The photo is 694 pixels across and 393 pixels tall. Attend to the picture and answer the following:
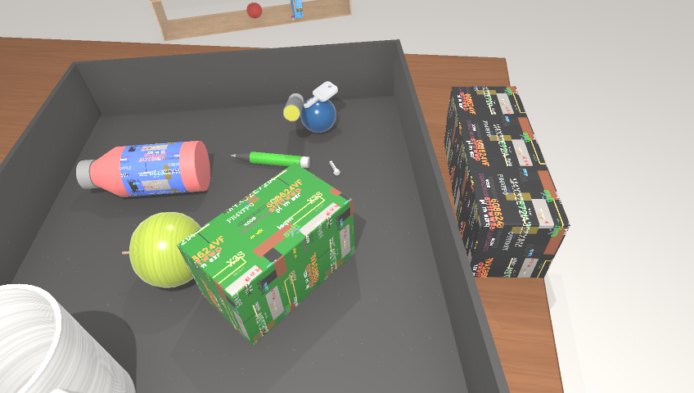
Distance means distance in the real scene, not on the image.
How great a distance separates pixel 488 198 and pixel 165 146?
12.51 inches

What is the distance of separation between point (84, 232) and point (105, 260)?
0.165ft

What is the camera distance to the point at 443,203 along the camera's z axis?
357 mm

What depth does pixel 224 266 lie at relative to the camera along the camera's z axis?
0.319m

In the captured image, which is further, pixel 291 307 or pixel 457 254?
pixel 291 307

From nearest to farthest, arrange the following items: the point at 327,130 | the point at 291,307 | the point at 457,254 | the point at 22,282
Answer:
the point at 457,254
the point at 291,307
the point at 22,282
the point at 327,130

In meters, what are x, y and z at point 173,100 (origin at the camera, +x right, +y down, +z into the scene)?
(-0.228, -0.126, 0.580)

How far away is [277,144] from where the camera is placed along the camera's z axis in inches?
20.80

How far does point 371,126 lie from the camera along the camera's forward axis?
1.789 ft

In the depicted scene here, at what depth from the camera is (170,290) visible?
0.394m

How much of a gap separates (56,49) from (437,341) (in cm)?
74.9

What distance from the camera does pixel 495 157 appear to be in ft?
1.290

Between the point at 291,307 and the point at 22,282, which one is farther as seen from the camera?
the point at 22,282

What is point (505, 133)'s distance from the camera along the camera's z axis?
0.416m

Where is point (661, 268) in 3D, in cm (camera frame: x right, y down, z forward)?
(79.6, 18.1, 112.1)

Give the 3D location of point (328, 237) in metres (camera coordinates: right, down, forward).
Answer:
(-0.015, 0.033, 0.361)

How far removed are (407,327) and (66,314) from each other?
0.239 m

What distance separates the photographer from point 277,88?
0.578m

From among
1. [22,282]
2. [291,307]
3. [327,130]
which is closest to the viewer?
[291,307]

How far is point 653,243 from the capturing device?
1174 mm

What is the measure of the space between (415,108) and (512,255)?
0.172m

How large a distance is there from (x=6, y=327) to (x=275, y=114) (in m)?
0.364
